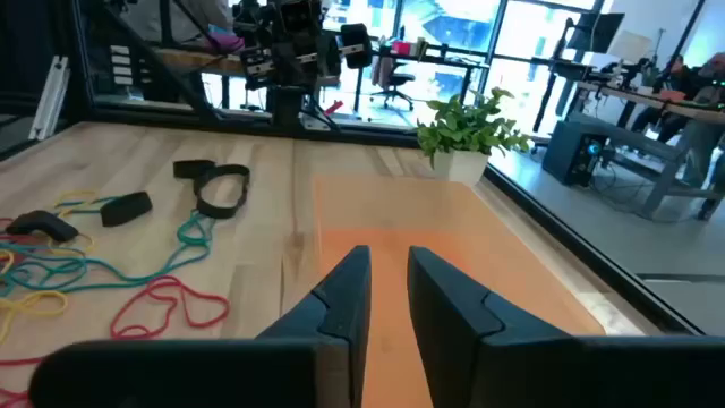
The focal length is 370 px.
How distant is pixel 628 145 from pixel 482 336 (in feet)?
12.790

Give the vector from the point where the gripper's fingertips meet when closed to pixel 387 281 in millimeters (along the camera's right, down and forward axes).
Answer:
(16, 60, 255)

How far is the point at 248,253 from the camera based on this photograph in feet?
1.229

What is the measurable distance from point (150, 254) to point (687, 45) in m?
4.688

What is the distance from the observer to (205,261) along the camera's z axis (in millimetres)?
354

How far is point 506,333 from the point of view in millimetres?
61

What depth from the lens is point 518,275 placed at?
1.095 ft

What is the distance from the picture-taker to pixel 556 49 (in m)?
3.784

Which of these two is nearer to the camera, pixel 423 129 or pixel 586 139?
pixel 423 129

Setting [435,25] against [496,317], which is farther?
[435,25]

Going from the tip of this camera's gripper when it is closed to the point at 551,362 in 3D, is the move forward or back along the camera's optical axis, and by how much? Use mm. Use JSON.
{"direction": "back", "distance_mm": 66}

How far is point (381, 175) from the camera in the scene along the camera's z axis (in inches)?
24.47

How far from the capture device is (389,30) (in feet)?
13.348

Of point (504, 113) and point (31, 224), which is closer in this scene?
point (31, 224)

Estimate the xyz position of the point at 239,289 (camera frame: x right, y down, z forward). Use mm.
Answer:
(-107, 78, 327)

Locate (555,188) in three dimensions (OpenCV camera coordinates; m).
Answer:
(1.726, -0.114, 3.261)

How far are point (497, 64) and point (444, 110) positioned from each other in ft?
13.861

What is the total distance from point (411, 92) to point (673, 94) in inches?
95.52

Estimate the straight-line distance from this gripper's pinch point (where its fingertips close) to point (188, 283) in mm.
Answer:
274

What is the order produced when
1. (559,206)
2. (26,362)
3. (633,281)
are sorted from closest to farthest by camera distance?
(26,362) < (633,281) < (559,206)

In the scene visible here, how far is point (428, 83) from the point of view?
433.9cm

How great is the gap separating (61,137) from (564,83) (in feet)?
14.272

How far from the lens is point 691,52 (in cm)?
337.2

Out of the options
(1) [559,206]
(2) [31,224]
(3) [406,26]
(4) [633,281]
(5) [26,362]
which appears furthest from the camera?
(3) [406,26]

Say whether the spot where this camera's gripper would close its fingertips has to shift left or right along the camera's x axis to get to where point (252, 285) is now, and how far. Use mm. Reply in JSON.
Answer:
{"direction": "left", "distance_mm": 109}

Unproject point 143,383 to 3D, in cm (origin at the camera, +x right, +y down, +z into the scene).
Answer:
(-2.0, 1.7, 3.4)

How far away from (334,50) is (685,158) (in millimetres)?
3433
